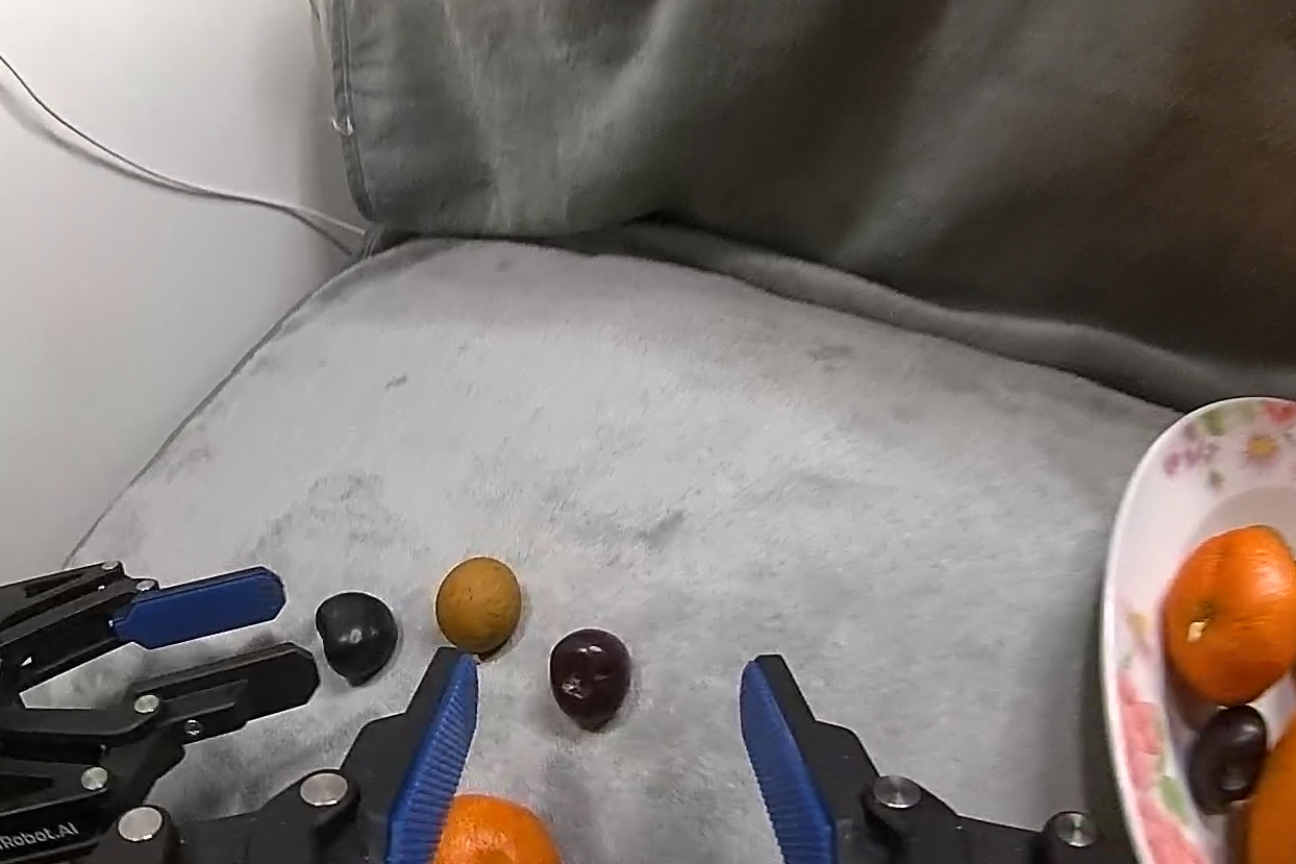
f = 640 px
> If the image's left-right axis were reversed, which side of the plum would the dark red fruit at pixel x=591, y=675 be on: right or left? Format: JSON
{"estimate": "left"}
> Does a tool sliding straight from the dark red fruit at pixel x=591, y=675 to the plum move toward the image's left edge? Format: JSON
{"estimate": "yes"}
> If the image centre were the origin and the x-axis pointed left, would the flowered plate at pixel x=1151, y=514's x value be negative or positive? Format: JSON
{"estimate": "negative"}
